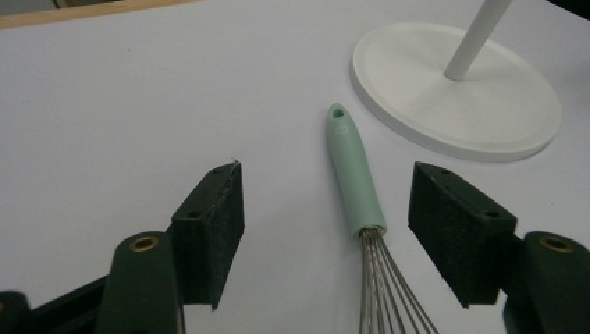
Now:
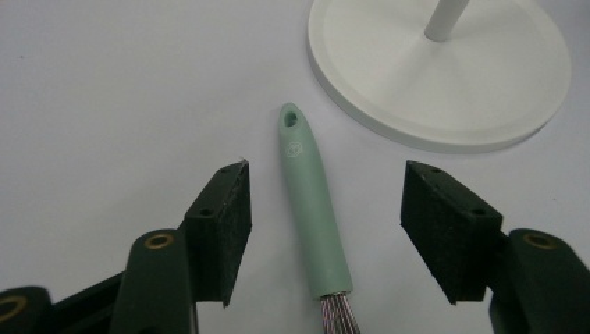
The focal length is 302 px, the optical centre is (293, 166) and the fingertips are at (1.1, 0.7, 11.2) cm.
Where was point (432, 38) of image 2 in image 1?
[449, 77]
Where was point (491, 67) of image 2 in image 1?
[498, 103]
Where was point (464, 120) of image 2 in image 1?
[477, 135]
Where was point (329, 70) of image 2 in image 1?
[369, 88]
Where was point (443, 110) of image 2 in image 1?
[460, 126]
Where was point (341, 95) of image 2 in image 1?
[379, 105]
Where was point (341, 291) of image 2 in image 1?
[377, 226]
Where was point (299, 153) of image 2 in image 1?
[347, 132]
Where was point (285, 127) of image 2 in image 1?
[334, 118]
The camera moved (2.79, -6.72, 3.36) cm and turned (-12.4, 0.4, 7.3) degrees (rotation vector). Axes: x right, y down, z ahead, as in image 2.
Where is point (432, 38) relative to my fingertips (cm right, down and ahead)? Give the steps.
Match in image 1: (449, 77)
Lens distortion: small
Without the rotation = (449, 77) rotated by (12.4, -0.4, -7.3) degrees = (444, -21)
Parallax in y = -21 - 38 = -59 px
Pixels from centre = -21 - 166 = -187 px
Depth = (focal length * move down - pixels from centre * move ahead) / parallax = (302 * (-6.72) - (-187) * 3.36) / (-59) = (-2029.44 - (-628.32)) / (-59) = -1401.12 / (-59) = 23.7 cm
Right of the camera: about 11.0 cm
Down from the camera: about -10.2 cm
From the fingertips = (right, down, depth) - fingertips = (11.0, -10.2, 23.7) - (1.1, 0.7, 11.2) = (9.9, -10.9, 12.5) cm
If I closed now, would that point be between the fingertips? no
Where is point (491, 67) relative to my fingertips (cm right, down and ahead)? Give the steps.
Match in image 1: (498, 103)
Lens distortion: small
Without the rotation = (498, 103) rotated by (12.4, -0.4, -7.3) degrees = (497, 3)
Parallax in y = 3 - 67 = -64 px
Pixels from centre = 3 - 166 = -163 px
Depth = (focal length * move down - pixels from centre * move ahead) / parallax = (302 * (-6.72) - (-163) * 3.36) / (-64) = (-2029.44 - (-547.68)) / (-64) = -1481.76 / (-64) = 23.2 cm
Right of the camera: about 15.4 cm
Down from the camera: about -7.7 cm
From the fingertips = (right, down, depth) - fingertips = (15.4, -7.7, 23.2) - (1.1, 0.7, 11.2) = (14.3, -8.4, 12.0) cm
If I closed now, would that point be between the fingertips? no
